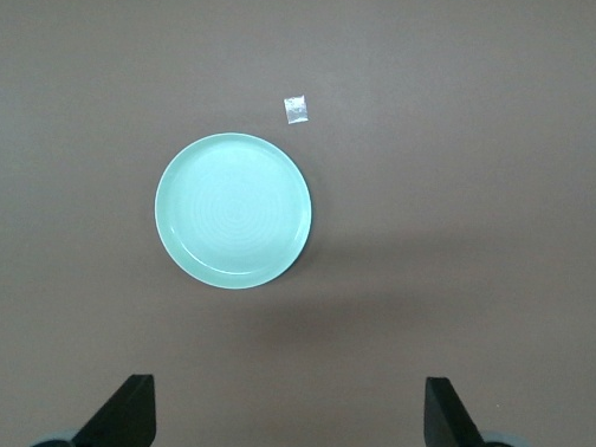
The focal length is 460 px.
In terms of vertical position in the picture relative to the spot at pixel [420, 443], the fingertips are further up.
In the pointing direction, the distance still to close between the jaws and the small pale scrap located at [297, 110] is 39 cm.
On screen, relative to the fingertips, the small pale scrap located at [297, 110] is higher.
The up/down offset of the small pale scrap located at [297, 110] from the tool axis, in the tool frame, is 15 cm up.
